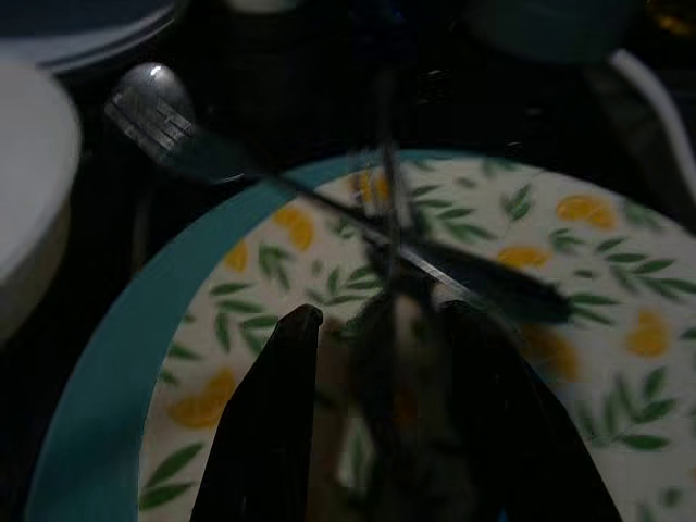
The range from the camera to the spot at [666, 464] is 11.3 cm.
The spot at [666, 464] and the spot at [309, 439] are 9.5 cm apart.
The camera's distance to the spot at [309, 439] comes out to 8.6 cm.
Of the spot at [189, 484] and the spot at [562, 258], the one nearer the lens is the spot at [189, 484].
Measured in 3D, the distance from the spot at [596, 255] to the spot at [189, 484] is 14.5 cm.
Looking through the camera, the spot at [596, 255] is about 15.6 cm away.
